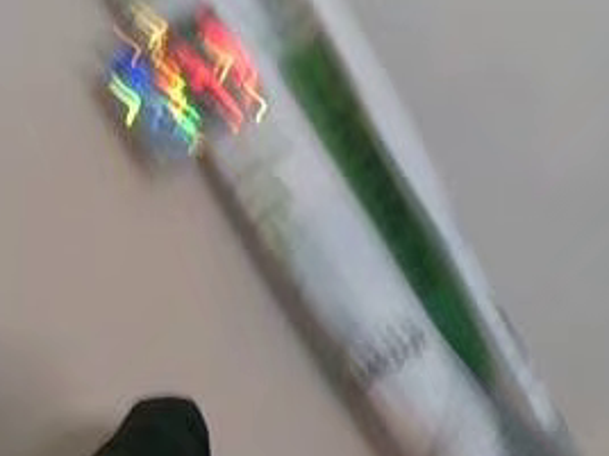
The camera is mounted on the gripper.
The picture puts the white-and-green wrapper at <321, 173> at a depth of 0.156 meters.
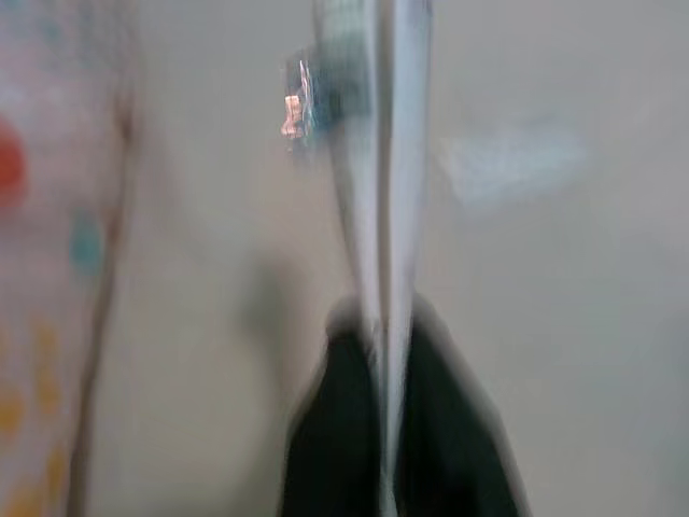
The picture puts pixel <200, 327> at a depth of 0.224 meters.
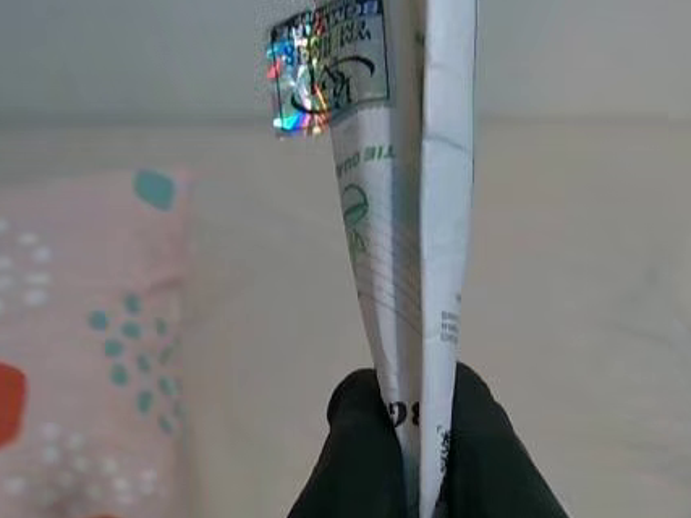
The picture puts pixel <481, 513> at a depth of 0.065 meters.
